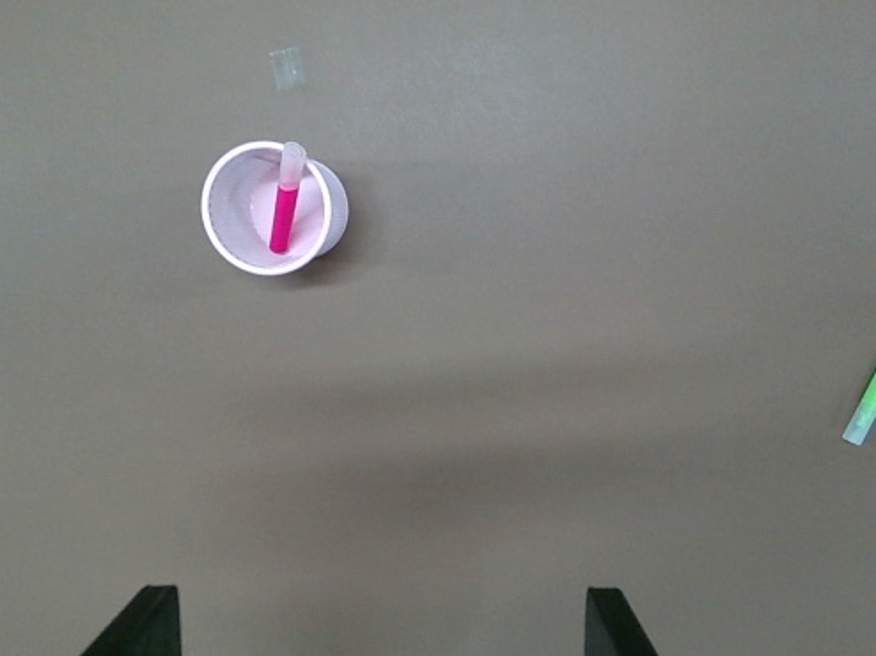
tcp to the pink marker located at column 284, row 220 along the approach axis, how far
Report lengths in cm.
Around 36.1 centimetres
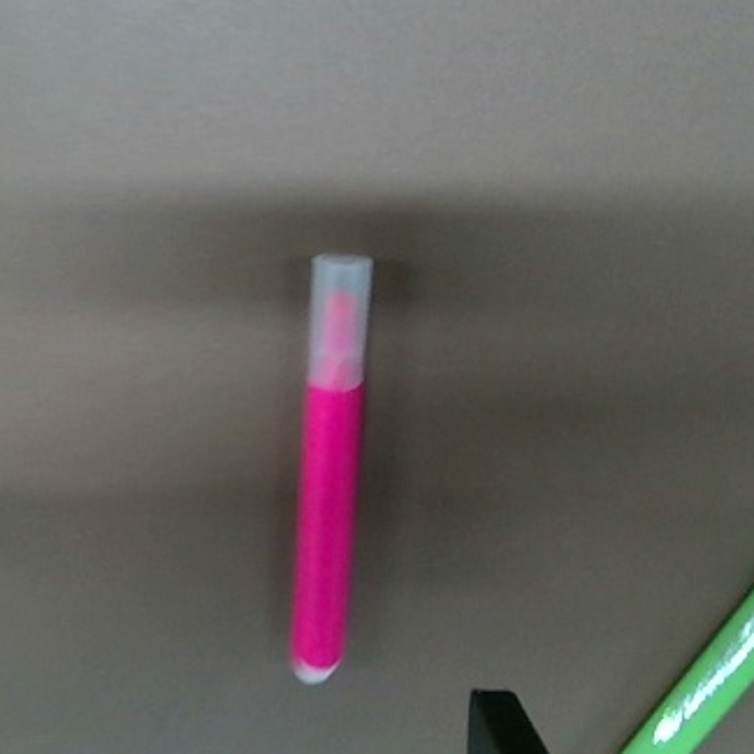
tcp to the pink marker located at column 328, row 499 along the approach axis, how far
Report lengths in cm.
Around 9.8 centimetres
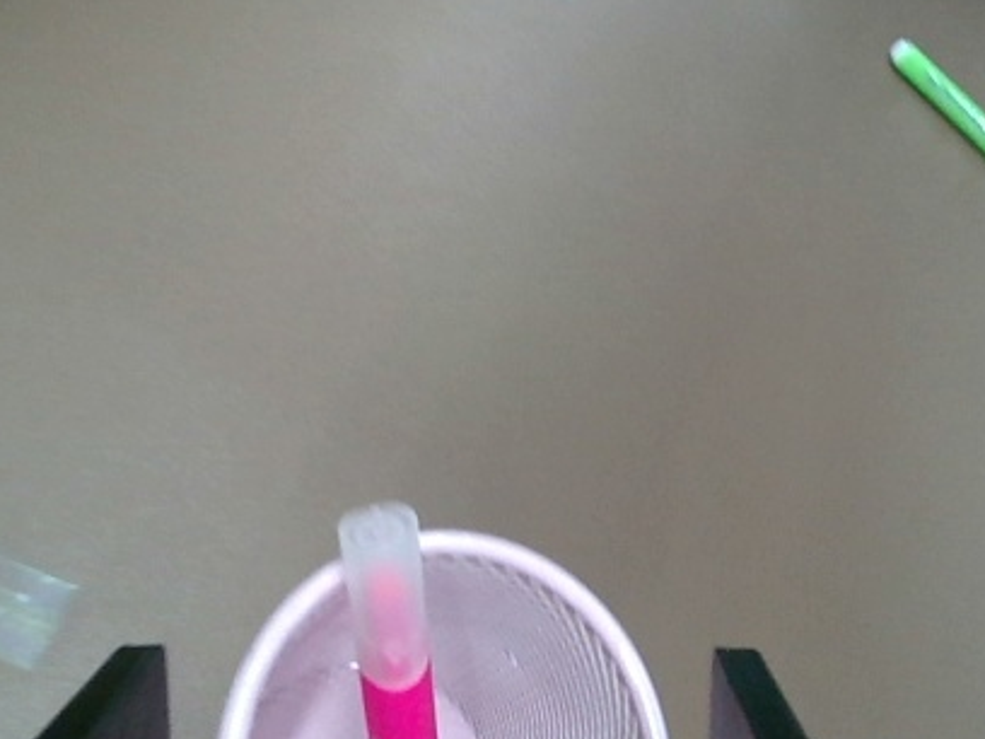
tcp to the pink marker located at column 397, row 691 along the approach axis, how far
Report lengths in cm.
Around 3.1 centimetres
